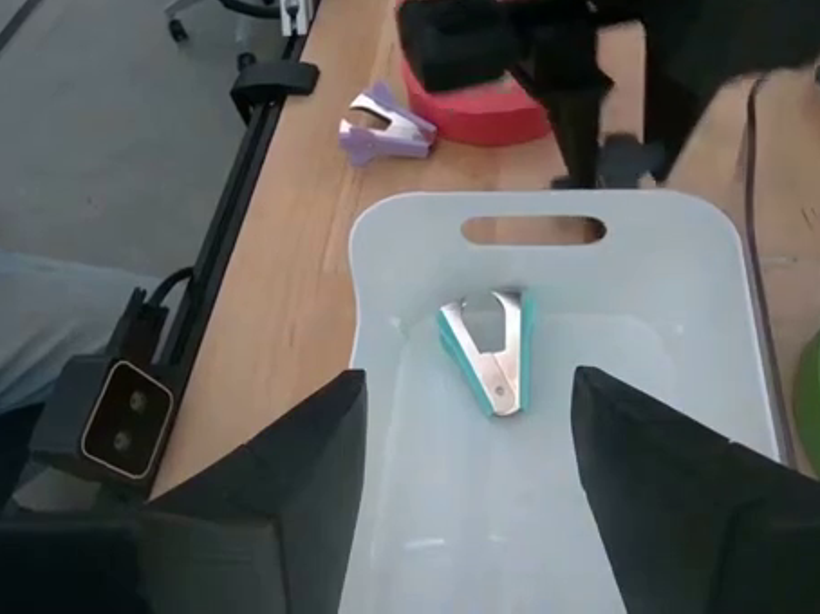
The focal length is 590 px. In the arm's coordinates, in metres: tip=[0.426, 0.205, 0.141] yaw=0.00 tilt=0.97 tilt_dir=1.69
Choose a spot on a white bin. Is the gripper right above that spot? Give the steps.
White bin: pixel (479, 542)
Spot straight below the gripper: (511, 547)
Error right in the picture ≈ -0.013 m
Error up in the picture ≈ 0.002 m
Picture right, in the arm's axes = (cos(yaw), sin(yaw)) = (cos(0.00), sin(0.00)) = (1.000, 0.000)
Picture up, in the arm's axes = (-sin(yaw), cos(yaw)) = (0.000, 1.000)
Move = error right × picture right + error up × picture up = -0.013 × (1.000, 0.000) + 0.002 × (0.000, 1.000) = (-0.013, 0.002) m
New position = tip + move = (0.426, 0.205) + (-0.013, 0.002) = (0.413, 0.207) m
Length of the move = √((-0.013)² + 0.002²) = 0.013 m
Lined up (within 0.02 m)? 0.013 < 0.02, so yes
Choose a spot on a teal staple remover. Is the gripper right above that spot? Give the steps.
Teal staple remover: pixel (493, 371)
Spot straight below the gripper: (511, 547)
Error right in the picture ≈ -0.001 m
Error up in the picture ≈ 0.069 m
Picture right, in the arm's axes = (cos(yaw), sin(yaw)) = (cos(0.00), sin(0.00)) = (1.000, 0.000)
Picture up, in the arm's axes = (-sin(yaw), cos(yaw)) = (0.000, 1.000)
Move = error right × picture right + error up × picture up = -0.001 × (1.000, 0.000) + 0.069 × (0.000, 1.000) = (-0.001, 0.069) m
New position = tip + move = (0.426, 0.205) + (-0.001, 0.069) = (0.425, 0.274) m
Length of the move = √((-0.001)² + 0.069²) = 0.069 m
Lined up (within 0.02 m)? 0.069 ≥ 0.02, so no
